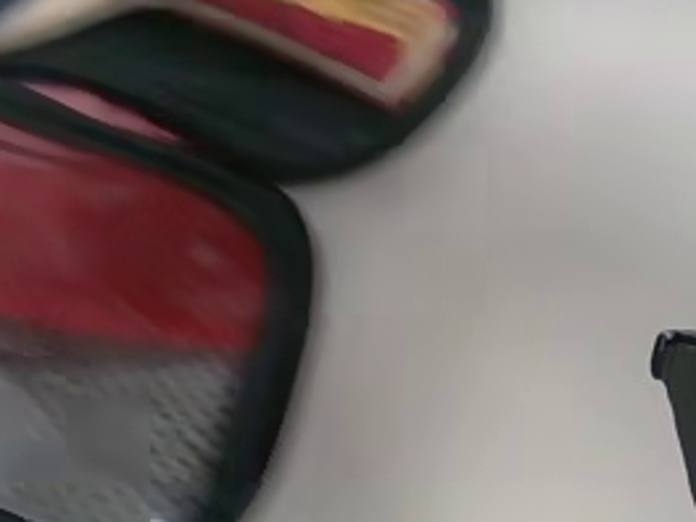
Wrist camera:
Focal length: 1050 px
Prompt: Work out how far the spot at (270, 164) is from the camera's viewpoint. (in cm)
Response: It's roughly 26 centimeters from the lens.

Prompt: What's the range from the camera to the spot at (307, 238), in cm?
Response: About 26 centimeters.

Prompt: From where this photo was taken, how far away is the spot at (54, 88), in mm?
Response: 272 millimeters or so.

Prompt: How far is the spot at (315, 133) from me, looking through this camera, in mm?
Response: Roughly 269 millimeters.

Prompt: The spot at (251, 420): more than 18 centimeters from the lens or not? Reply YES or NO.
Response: YES

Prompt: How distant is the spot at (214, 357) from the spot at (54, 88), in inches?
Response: It's about 4 inches.

